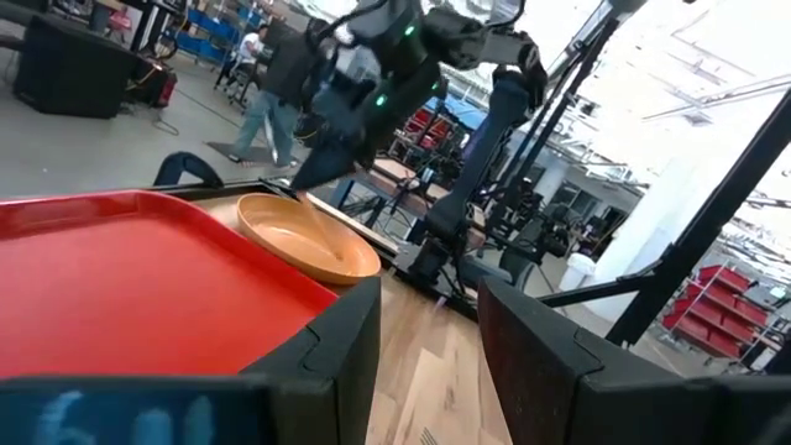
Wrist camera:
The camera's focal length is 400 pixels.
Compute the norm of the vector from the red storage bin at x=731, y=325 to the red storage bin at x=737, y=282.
~47.6 cm
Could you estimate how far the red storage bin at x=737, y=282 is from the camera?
~429.4 cm
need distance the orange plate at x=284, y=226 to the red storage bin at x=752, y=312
~538.0 cm
